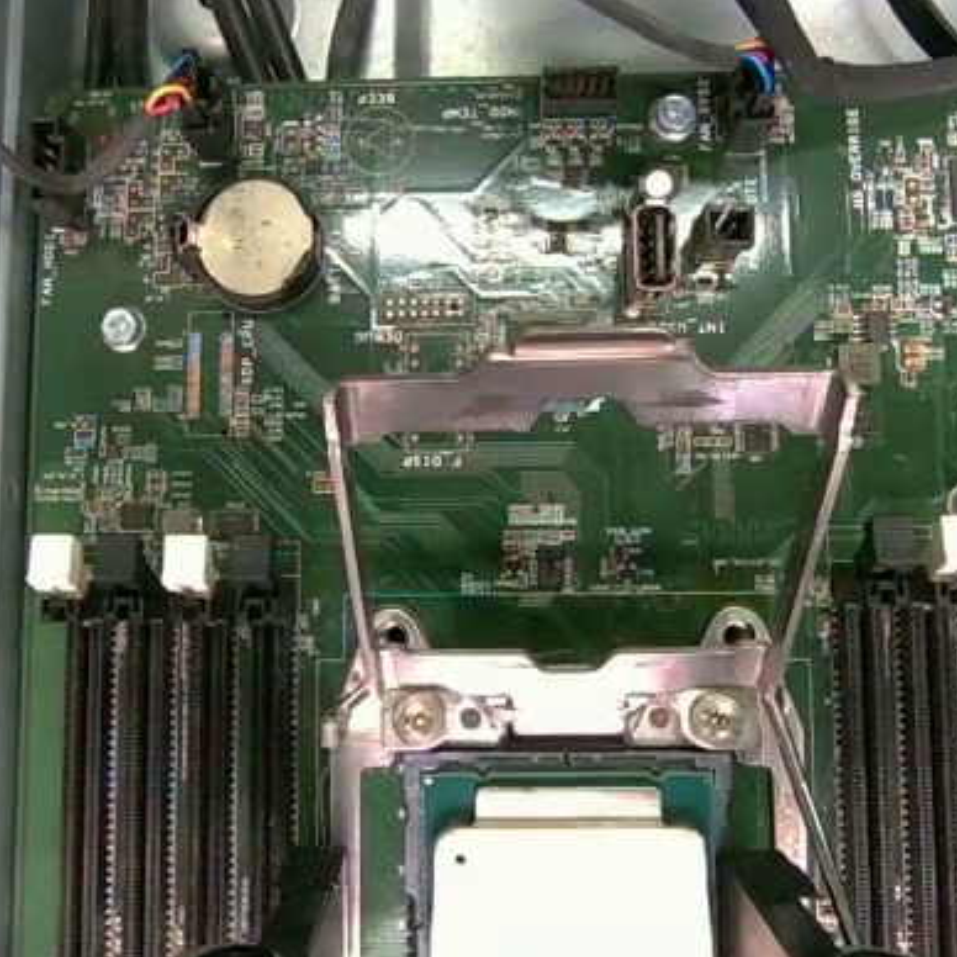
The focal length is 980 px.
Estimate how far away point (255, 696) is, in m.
0.157
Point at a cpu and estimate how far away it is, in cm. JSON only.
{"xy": [563, 931], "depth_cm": 14.7}
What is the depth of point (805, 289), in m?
0.163
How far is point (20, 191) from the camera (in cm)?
16.6
